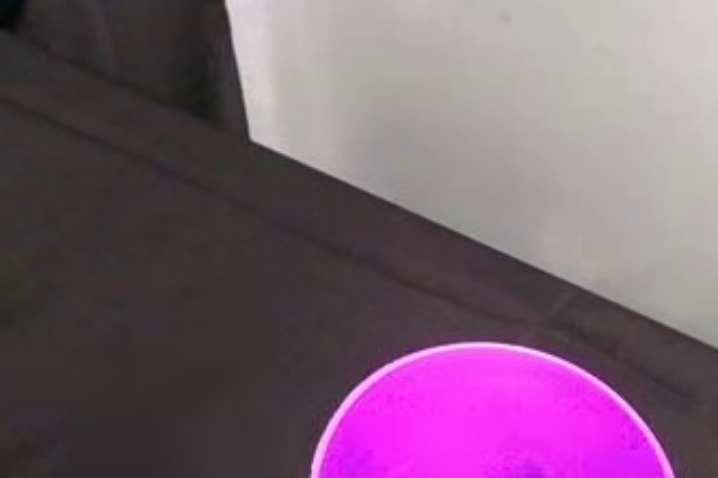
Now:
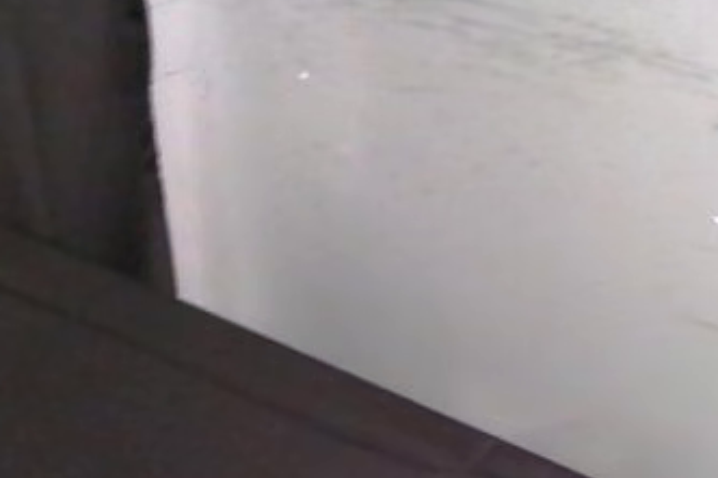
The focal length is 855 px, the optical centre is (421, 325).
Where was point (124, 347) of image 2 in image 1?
[192, 191]
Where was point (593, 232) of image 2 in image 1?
[688, 61]
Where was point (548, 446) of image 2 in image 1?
[629, 292]
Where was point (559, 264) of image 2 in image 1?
[648, 98]
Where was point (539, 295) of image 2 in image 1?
[626, 132]
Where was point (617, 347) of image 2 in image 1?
[708, 188]
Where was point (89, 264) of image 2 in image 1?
[154, 105]
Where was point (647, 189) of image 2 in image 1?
out of view
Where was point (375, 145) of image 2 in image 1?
out of view
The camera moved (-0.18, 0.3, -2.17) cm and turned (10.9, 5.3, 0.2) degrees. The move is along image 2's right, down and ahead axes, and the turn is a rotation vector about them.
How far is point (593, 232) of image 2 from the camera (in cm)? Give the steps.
Match in image 1: (688, 61)
Lens distortion: small
With the camera's turn undone = (688, 61) rotated by (-10.9, -5.3, -0.2) degrees = (594, 235)
Shift in y = 235 - 232 = 3 px, too small to triangulate
Estimated depth: about 68.5 cm
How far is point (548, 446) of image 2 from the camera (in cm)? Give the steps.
Match in image 1: (629, 292)
Lens distortion: small
With the camera's turn undone = (629, 292) rotated by (-10.9, -5.3, -0.2) degrees = (549, 454)
Shift in y = 454 - 446 = 8 px, too small to triangulate
Estimated depth: about 81.2 cm
